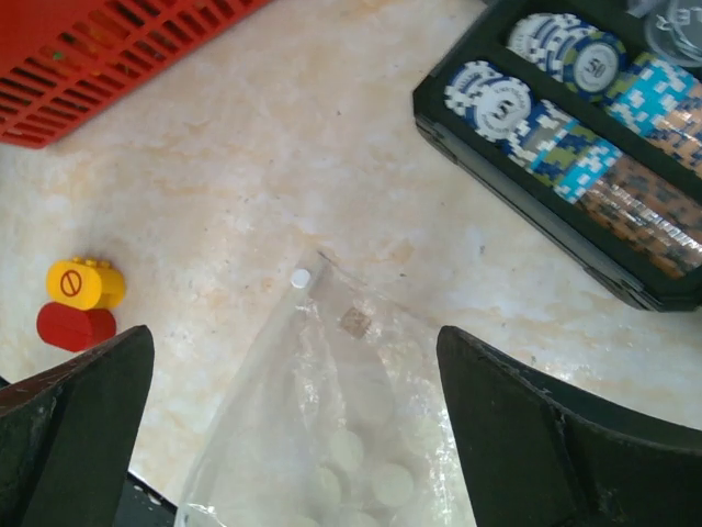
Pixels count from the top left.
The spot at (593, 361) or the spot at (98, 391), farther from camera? the spot at (593, 361)
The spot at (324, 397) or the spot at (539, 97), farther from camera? the spot at (324, 397)
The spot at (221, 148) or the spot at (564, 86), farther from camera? the spot at (221, 148)
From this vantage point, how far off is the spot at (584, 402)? about 9.4 cm
